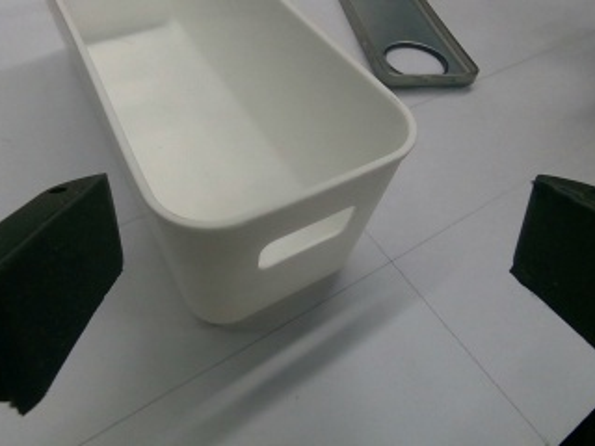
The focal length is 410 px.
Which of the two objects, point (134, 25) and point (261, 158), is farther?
point (134, 25)

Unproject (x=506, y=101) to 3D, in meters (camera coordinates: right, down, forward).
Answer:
(0.163, -0.095, 0.316)

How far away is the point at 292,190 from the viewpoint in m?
0.24

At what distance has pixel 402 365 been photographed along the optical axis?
190mm

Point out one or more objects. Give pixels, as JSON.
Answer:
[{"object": "slot handle", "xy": [307, 238]}]

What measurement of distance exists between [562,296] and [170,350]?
0.16 meters

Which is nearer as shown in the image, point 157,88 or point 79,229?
point 79,229

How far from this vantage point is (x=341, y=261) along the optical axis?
19.8cm

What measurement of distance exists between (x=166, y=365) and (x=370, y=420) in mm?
93

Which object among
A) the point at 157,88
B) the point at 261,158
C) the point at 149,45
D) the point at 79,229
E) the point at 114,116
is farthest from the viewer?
the point at 149,45

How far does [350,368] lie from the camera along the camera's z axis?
0.19m

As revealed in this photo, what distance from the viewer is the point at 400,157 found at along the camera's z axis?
134 mm

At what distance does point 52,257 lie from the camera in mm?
67

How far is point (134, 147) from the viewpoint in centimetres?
25.0

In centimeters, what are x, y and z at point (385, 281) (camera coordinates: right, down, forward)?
(4.7, 3.1, 21.4)

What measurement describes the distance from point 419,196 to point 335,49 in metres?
0.12

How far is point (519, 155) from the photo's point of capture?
0.28 m

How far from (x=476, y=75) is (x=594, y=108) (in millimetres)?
97
